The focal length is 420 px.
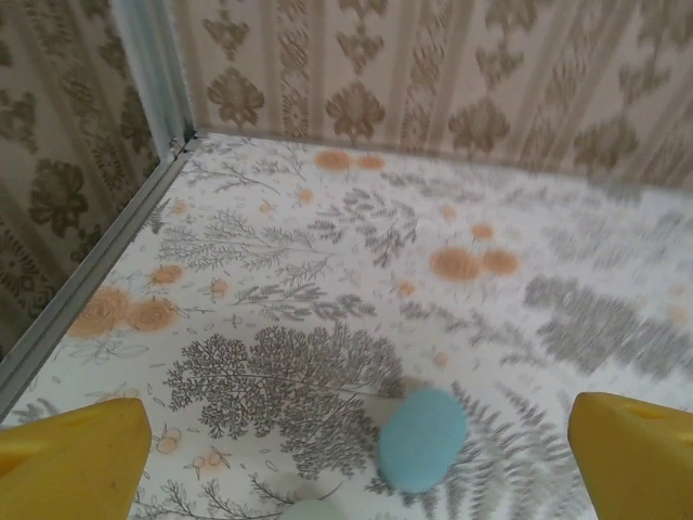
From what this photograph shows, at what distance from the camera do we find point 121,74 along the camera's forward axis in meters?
0.428

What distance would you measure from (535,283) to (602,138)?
229 mm

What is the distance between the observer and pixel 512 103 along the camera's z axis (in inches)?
17.80

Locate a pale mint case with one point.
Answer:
[315,509]

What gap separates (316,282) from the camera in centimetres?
34.0

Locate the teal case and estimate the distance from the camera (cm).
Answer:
[422, 439], 23.4 cm

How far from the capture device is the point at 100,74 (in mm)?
397

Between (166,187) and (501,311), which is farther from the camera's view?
(166,187)

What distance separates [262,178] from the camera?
1.408 ft

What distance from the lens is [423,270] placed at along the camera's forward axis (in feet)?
1.163

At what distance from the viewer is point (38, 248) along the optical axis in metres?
0.354

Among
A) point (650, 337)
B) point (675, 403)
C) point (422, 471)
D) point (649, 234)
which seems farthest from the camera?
point (649, 234)

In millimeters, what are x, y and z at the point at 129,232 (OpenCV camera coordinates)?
(-198, -25, 377)

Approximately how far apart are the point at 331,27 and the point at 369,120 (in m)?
0.107

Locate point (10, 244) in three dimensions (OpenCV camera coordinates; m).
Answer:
(-0.266, -0.013, 0.326)

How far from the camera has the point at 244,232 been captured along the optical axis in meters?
0.374

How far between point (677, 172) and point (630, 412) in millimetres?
529

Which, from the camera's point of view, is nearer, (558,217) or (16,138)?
(16,138)

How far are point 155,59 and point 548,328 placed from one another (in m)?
0.468
